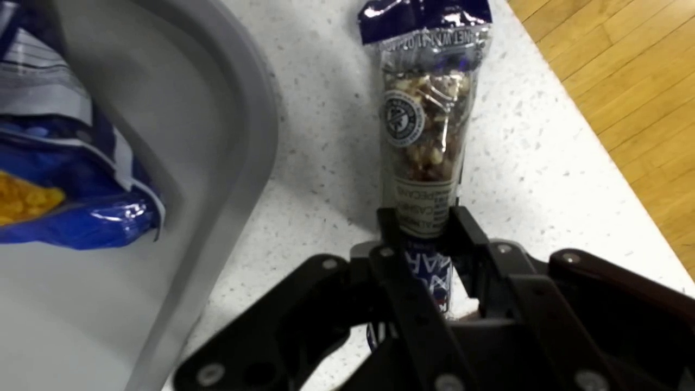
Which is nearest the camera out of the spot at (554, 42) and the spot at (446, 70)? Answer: the spot at (446, 70)
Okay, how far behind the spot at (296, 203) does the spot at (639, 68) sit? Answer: 73.8 cm
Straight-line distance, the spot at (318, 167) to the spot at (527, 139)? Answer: 8.8 cm
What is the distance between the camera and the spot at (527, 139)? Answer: 16.2 cm
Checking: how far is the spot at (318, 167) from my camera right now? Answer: 17.4 cm
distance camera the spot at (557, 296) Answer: 9.3 cm
